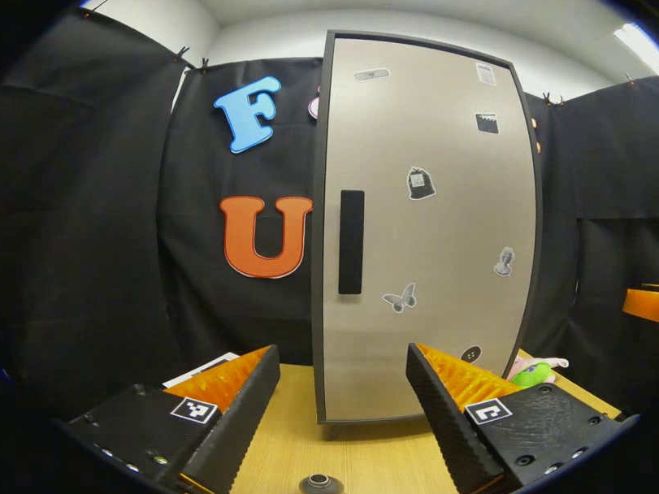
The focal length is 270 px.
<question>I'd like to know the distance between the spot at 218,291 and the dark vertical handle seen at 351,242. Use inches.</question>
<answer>I get 21.0 in.</answer>
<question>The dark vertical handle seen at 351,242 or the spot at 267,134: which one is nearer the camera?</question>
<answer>The dark vertical handle seen at 351,242 is nearer.</answer>
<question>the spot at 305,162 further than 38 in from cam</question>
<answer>no</answer>
